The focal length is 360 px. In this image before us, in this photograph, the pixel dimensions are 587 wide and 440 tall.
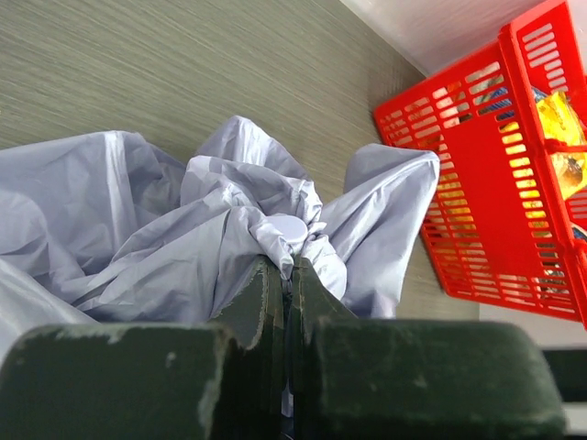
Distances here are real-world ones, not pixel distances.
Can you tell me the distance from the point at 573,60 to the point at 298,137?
0.503m

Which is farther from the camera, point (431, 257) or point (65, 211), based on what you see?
point (431, 257)

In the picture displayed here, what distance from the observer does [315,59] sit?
528 mm

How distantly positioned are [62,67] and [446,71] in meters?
0.444

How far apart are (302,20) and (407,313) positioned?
1.604 feet

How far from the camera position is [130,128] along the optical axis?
0.350 m

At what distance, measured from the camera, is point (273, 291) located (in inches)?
4.14

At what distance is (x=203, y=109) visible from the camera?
40.2cm

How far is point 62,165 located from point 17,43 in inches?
4.79

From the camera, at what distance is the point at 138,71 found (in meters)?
0.361

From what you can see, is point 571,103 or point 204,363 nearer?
point 204,363

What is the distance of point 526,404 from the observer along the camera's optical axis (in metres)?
0.030

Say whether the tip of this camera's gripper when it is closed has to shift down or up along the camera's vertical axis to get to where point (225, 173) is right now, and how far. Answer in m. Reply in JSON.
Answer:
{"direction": "up", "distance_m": 0.043}

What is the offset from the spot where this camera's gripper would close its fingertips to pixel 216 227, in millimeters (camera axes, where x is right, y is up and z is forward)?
(-29, 16, 2)

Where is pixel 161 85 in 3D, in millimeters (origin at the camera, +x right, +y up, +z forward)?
(-139, 143, 374)

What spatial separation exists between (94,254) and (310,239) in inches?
7.17

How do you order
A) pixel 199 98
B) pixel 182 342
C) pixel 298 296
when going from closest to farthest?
pixel 182 342
pixel 298 296
pixel 199 98

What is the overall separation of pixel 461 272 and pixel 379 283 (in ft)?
1.616

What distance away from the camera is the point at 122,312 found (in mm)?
179

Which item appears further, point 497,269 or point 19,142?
point 497,269

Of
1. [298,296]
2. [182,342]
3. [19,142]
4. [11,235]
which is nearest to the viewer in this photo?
[182,342]

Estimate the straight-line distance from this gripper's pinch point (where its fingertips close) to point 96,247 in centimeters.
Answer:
17.7

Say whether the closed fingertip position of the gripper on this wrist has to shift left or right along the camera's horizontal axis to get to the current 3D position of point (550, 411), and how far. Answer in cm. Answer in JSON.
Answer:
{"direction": "right", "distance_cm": 2.5}

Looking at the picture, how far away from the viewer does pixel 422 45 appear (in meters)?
0.694

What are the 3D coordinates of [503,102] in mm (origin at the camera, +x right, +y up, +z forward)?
(268, 153, 455)

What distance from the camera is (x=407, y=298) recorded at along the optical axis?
1.999 feet

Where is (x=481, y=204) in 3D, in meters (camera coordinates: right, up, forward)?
(0.278, 0.025, 0.533)
